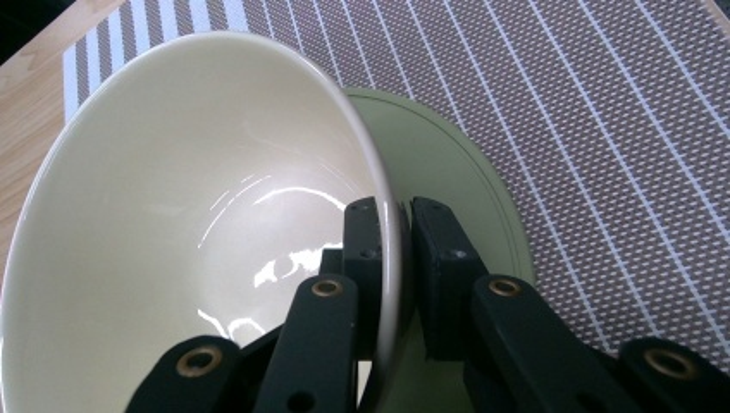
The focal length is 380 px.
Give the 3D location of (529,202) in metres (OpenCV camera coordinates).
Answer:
(0.054, -0.001, 0.122)

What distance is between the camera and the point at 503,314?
61mm

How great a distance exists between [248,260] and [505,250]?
0.109m

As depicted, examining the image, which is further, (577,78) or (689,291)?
(577,78)

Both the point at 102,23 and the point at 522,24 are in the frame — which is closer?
the point at 522,24

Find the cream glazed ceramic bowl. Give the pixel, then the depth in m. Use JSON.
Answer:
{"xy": [173, 207], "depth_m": 0.172}

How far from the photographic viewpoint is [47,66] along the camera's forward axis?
0.268 meters

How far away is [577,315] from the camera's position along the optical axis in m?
0.111

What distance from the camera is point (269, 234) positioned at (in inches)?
6.53

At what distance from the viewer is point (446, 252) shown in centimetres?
7.4

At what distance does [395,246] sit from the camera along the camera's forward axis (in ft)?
0.248

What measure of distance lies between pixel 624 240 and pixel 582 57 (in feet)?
0.201

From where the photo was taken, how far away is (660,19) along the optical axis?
11.7 centimetres

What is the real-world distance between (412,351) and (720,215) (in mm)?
96

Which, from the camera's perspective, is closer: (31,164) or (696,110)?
(696,110)

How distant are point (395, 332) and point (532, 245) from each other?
0.226ft

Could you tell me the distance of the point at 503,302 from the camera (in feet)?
0.210

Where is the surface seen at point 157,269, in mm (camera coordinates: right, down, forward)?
(-96, 29, 173)
